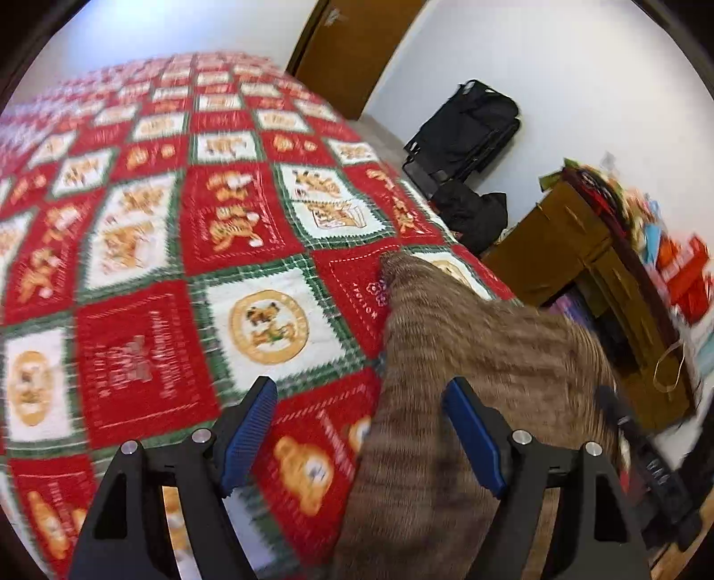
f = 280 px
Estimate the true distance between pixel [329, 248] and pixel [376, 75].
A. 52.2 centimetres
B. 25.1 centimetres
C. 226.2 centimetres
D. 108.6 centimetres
C.
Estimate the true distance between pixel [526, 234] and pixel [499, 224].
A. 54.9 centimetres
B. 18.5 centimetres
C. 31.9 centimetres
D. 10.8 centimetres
C.
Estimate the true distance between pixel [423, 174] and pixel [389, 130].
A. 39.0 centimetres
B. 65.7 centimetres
B.
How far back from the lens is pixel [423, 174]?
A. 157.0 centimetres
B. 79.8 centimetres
A.
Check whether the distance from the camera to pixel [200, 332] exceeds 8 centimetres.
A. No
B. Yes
B.
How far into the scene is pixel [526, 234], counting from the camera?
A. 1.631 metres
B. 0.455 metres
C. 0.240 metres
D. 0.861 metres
D.
